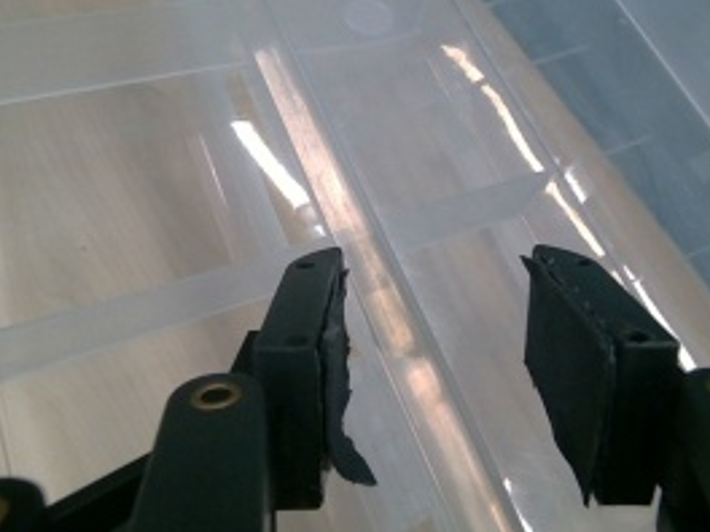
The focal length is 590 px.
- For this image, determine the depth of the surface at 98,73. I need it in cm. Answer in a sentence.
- From where the picture was taken, the surface at 98,73 is about 32.9 cm away.
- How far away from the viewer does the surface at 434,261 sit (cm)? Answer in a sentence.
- The surface at 434,261 is at a depth of 31.2 cm.
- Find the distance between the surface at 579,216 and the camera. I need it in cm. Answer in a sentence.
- The surface at 579,216 has a depth from the camera of 34.1 cm.
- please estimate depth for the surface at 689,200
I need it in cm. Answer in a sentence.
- In camera coordinates, the surface at 689,200 has a depth of 35.9 cm.
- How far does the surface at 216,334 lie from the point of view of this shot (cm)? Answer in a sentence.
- The distance between the camera and the surface at 216,334 comes out to 27.8 cm.
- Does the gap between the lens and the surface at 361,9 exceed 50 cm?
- no
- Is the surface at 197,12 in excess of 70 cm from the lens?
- no
